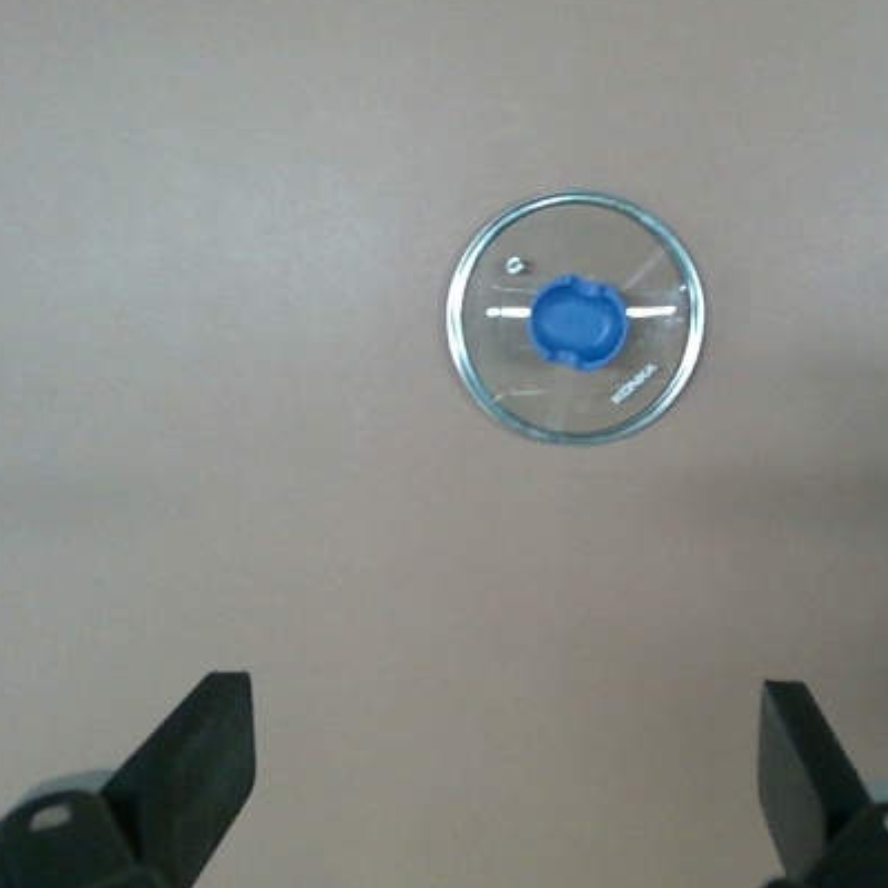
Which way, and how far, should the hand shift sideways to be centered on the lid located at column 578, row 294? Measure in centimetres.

2.0 cm right

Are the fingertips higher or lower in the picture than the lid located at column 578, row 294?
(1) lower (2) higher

1

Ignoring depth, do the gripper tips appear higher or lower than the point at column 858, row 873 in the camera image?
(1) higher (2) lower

1

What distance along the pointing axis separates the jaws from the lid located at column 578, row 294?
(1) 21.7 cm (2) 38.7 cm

2

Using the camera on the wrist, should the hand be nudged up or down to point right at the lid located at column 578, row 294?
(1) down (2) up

2

